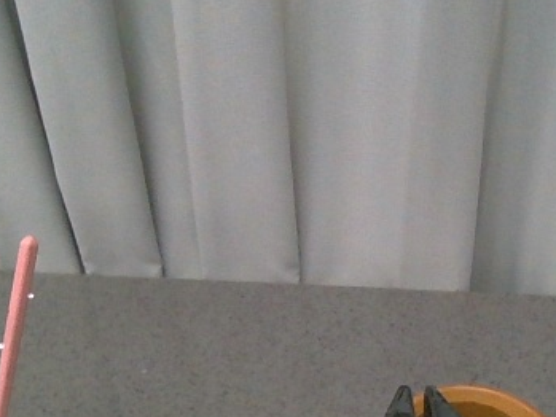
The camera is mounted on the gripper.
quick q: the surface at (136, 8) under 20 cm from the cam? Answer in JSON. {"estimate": false}
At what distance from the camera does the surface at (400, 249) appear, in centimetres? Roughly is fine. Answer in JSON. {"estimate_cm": 60}
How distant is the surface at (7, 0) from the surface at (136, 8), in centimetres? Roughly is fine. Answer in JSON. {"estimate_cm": 11}
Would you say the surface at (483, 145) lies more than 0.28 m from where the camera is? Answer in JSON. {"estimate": true}
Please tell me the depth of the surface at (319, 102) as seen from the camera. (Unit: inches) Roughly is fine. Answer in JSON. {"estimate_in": 23}
